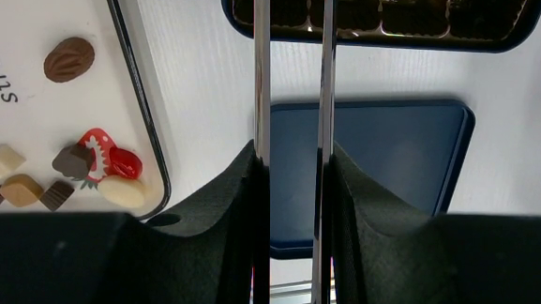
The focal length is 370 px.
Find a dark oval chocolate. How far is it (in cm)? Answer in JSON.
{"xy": [69, 60], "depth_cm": 24.6}
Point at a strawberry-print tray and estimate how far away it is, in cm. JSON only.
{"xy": [140, 112], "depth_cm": 28.5}
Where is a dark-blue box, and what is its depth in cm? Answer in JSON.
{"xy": [376, 38], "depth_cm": 21.7}
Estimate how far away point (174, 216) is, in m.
0.073
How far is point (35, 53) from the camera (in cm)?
25.5
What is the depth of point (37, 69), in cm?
26.1
